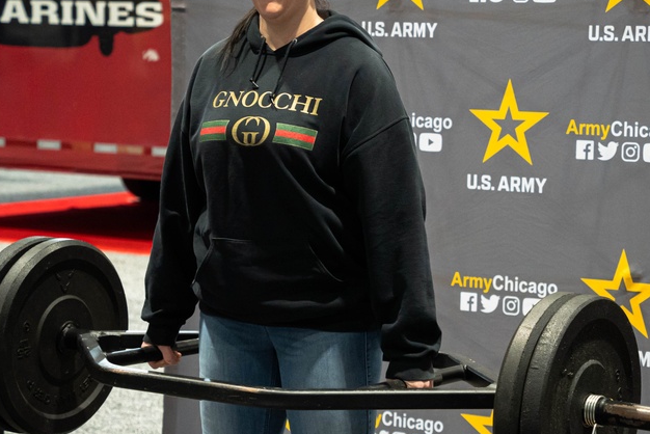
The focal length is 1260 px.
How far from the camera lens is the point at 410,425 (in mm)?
3734

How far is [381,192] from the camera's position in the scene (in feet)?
7.80

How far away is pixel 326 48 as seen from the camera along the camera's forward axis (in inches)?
97.4

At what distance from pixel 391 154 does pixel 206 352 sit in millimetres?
597

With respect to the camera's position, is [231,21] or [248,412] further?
[231,21]

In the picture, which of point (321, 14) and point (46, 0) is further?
point (46, 0)

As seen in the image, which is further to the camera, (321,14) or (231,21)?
(231,21)

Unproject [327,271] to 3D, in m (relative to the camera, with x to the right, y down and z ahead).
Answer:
(0.01, 0.11, 2.44)

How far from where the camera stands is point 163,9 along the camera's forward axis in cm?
806

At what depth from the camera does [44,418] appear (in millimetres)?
2833

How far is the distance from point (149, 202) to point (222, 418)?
311 inches

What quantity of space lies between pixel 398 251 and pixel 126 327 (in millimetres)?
976

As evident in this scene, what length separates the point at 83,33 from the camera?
8371 mm

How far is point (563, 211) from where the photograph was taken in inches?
137

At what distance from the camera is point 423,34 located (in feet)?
12.0

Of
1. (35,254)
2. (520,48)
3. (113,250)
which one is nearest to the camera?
(35,254)

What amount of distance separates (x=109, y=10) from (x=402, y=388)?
6.32 meters

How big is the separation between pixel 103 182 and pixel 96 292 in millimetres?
10065

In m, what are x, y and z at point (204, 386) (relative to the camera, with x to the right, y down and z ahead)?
(-0.23, 0.32, 2.38)

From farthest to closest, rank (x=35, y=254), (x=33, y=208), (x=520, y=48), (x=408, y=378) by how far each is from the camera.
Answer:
(x=33, y=208)
(x=520, y=48)
(x=35, y=254)
(x=408, y=378)

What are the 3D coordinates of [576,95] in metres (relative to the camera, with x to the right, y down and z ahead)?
(0.69, -0.33, 3.44)

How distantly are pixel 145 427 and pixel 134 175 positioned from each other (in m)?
3.91

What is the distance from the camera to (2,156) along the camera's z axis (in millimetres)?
8973
